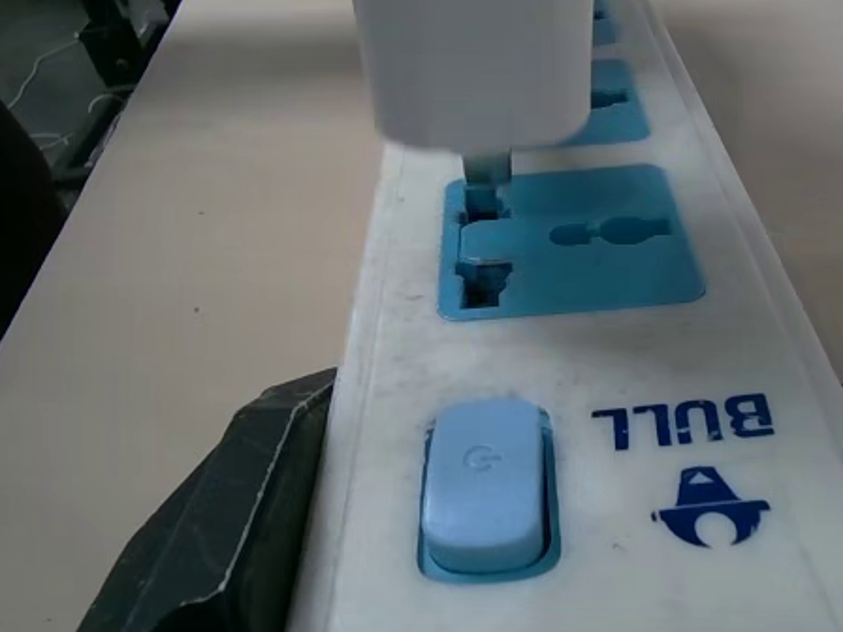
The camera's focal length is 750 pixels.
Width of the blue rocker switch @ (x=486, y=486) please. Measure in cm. 1.1cm
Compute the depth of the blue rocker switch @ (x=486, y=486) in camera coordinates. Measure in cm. 6.6cm
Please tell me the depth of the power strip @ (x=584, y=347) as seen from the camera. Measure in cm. 8.0cm
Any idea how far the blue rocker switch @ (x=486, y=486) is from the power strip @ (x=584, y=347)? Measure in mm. 21mm
